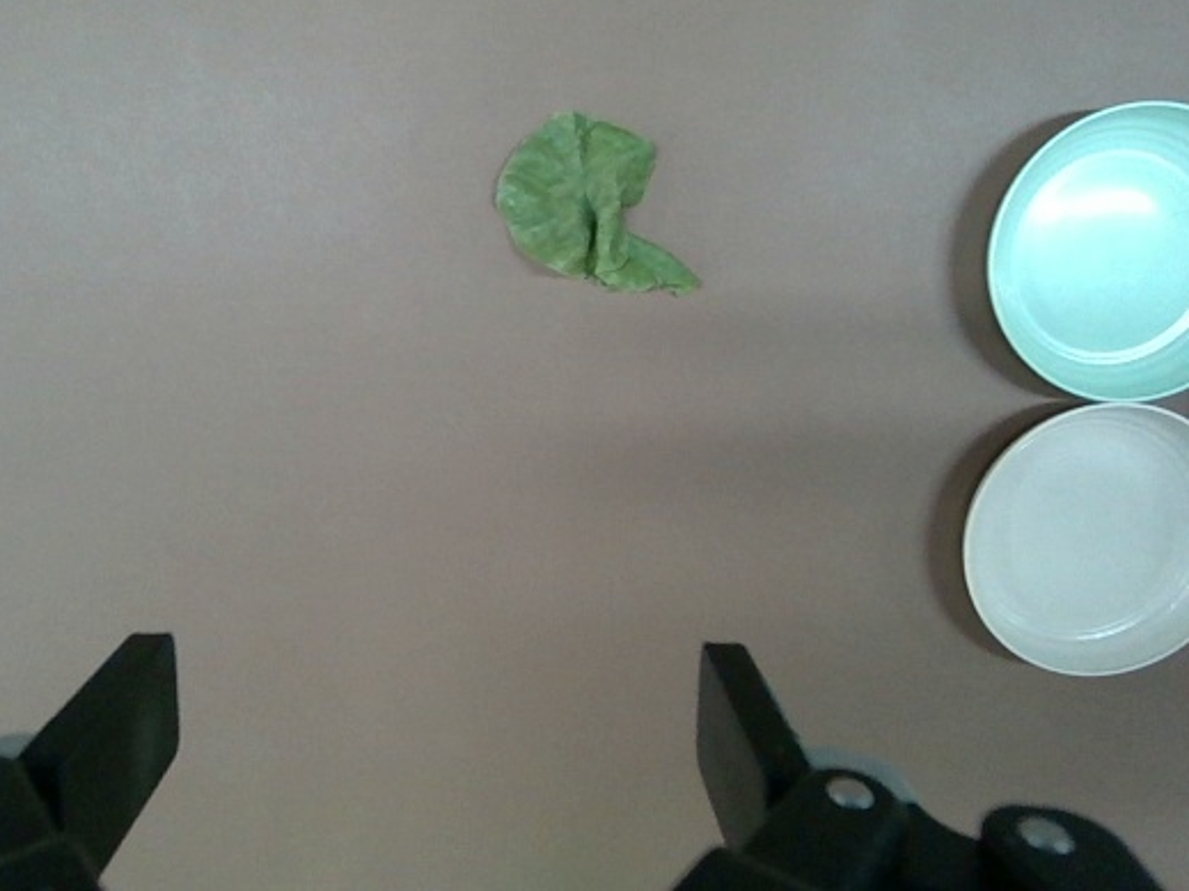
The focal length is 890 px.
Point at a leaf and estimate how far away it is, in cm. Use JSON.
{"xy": [571, 179], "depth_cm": 59.5}
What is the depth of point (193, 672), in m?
0.644
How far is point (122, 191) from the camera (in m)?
0.598
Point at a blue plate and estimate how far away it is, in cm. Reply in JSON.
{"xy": [1107, 232], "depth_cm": 59.9}
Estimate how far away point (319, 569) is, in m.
0.634
